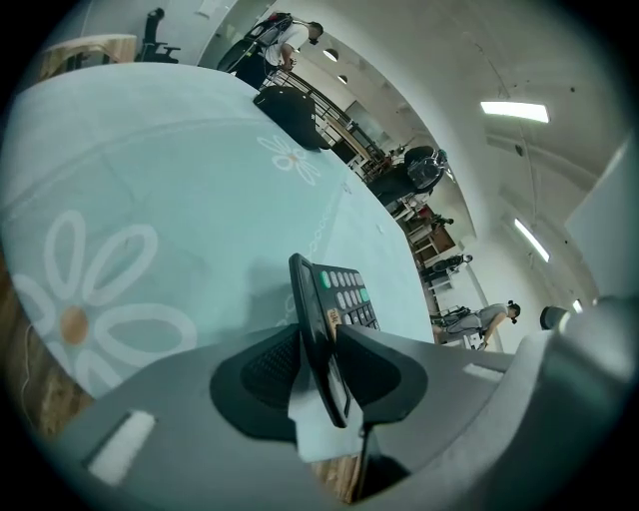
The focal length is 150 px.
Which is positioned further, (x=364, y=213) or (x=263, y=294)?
(x=364, y=213)

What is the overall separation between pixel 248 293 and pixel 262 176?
167mm

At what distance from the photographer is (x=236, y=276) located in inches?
4.52

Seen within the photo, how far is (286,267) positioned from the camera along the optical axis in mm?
154

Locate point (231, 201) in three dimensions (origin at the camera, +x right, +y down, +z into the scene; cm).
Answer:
(-9.3, -5.6, 14.3)

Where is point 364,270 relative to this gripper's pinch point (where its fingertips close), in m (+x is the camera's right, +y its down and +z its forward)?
(0.075, -0.022, 0.156)

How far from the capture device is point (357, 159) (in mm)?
2998

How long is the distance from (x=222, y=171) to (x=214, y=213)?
0.224 ft

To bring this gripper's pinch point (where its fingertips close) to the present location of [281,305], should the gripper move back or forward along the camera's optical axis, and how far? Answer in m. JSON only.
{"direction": "forward", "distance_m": 0.020}

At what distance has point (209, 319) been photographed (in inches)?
3.42

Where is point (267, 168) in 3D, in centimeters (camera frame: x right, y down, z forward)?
(-8.1, -13.5, 21.2)

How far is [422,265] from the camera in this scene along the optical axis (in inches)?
189.02

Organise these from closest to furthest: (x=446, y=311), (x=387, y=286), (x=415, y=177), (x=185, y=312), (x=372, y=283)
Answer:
1. (x=185, y=312)
2. (x=372, y=283)
3. (x=387, y=286)
4. (x=415, y=177)
5. (x=446, y=311)

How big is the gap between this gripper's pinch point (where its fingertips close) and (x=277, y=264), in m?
0.076

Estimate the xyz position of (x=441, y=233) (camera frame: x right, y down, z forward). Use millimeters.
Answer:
(4648, -788, 4788)

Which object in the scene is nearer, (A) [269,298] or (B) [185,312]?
(B) [185,312]

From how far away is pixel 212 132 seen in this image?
6.40 inches

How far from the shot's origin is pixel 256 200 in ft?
0.552

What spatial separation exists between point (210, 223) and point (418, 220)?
683.0 centimetres

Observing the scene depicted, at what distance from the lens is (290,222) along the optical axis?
0.629ft

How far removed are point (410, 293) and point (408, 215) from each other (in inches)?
171.08

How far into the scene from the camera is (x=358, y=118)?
229.49 inches

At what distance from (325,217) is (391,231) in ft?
1.391

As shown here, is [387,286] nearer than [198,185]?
No

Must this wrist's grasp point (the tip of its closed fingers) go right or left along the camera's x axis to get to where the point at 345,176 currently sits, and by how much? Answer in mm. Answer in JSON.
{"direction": "right", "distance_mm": 89}

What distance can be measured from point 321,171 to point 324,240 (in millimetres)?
236

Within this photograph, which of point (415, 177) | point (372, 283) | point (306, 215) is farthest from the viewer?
point (415, 177)
